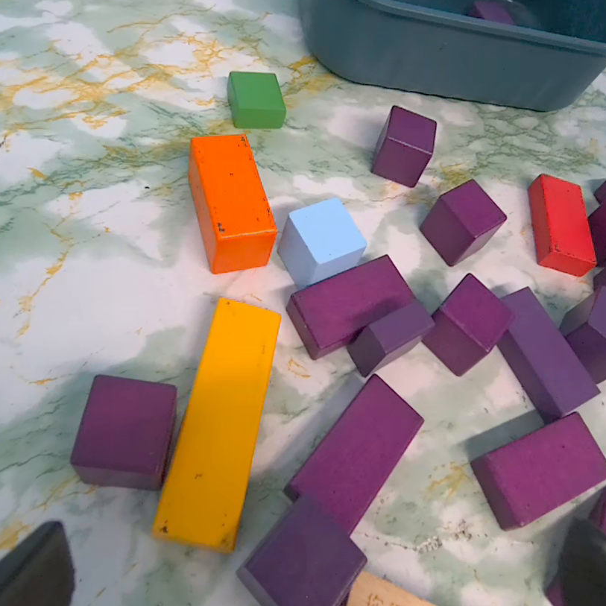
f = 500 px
Q1. How wide is the green cube at [254, 93] from the gripper's point of view?
[A] 0.022 m
[B] 0.014 m
[C] 0.033 m
A1. C

Q2. Is the green cube at [254, 93] nearer to the camera than the purple cube at [349, 466], or the other way round?
[A] the purple cube
[B] the green cube
A2. A

Q3. How far is the green cube at [254, 93] away from the purple cube at [349, 466]?
[A] 0.204 m
[B] 0.384 m
[C] 0.724 m
[D] 1.363 m
A3. A

